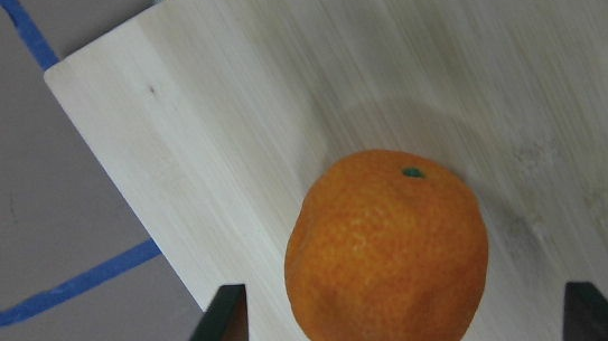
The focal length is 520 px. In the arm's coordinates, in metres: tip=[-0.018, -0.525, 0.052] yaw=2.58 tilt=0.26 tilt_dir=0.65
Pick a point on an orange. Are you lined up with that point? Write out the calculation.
Orange: pixel (386, 262)
Where the gripper would land: (401, 295)
Error right in the picture ≈ -0.004 m
Error up in the picture ≈ 0.021 m
Picture right, in the arm's axes = (cos(yaw), sin(yaw)) = (cos(2.58), sin(2.58)) = (-0.846, 0.533)
Picture up, in the arm's axes = (-sin(yaw), cos(yaw)) = (-0.533, -0.846)
Move = error right × picture right + error up × picture up = -0.004 × (-0.846, 0.533) + 0.021 × (-0.533, -0.846) = (-0.008, -0.020) m
Goal = tip + move = (-0.018, -0.525) + (-0.008, -0.020) = (-0.026, -0.545) m
Length of the move = √((-0.008)² + (-0.020)²) = 0.022 m
Lined up (within 0.02 m)? 0.022 ≥ 0.02, so no
